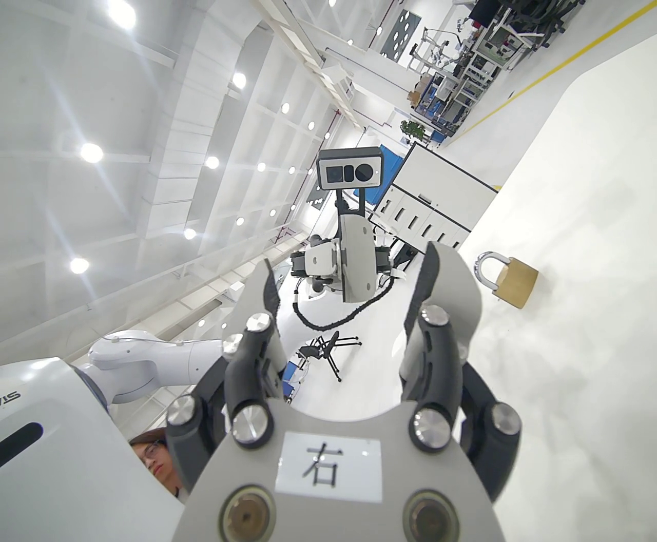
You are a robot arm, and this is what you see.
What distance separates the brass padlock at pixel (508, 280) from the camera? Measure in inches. 10.9 inches
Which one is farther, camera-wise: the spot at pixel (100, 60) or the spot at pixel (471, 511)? The spot at pixel (100, 60)
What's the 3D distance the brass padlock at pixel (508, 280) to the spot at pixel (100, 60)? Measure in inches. 158.6 inches
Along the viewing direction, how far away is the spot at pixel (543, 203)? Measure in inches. 13.0 inches
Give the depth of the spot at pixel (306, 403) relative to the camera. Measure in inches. 143.8 inches
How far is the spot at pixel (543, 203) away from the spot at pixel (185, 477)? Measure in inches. 17.3 inches
